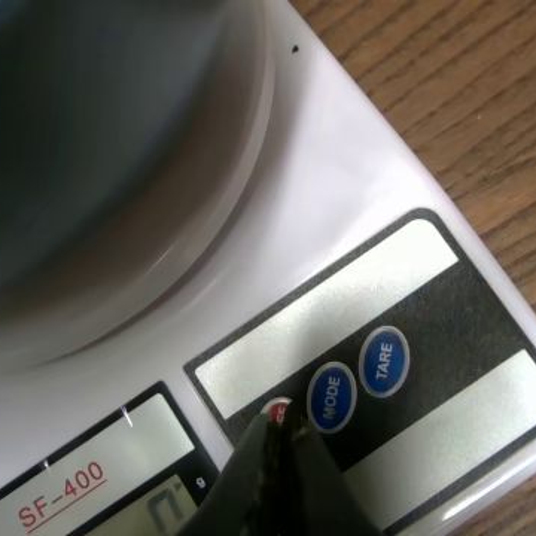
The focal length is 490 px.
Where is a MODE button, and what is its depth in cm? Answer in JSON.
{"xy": [328, 398], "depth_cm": 10.8}
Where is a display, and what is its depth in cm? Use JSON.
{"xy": [107, 478], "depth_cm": 11.0}
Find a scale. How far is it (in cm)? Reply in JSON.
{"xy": [466, 320], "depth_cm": 10.8}
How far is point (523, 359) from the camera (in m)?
0.106
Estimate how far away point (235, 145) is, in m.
0.104
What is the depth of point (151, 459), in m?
0.110
